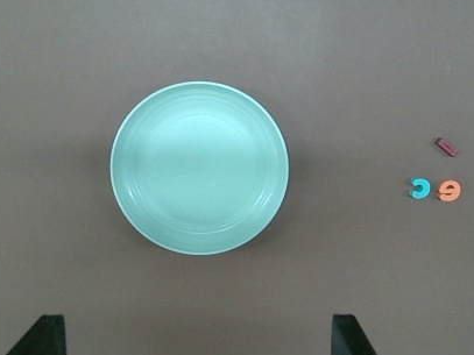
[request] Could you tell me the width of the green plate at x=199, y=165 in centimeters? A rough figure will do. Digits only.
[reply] 20
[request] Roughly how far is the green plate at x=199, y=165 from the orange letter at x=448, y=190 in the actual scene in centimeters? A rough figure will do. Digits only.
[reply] 29
